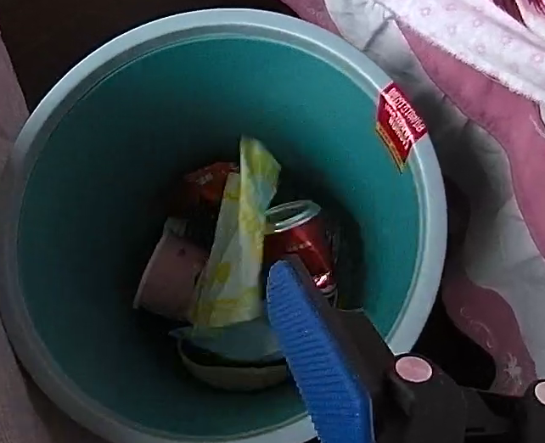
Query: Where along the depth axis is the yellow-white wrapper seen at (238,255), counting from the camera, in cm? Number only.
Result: 37.1
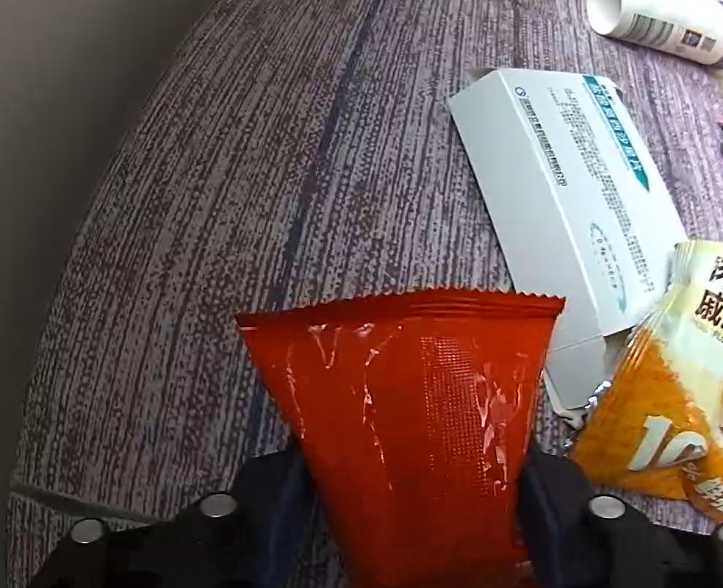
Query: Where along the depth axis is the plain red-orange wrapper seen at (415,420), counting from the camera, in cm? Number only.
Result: 9.1
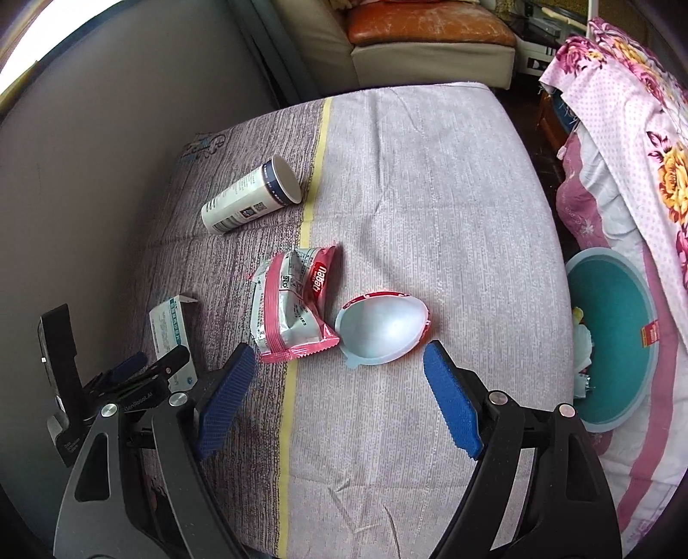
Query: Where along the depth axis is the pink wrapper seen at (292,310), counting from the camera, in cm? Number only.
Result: 20.4
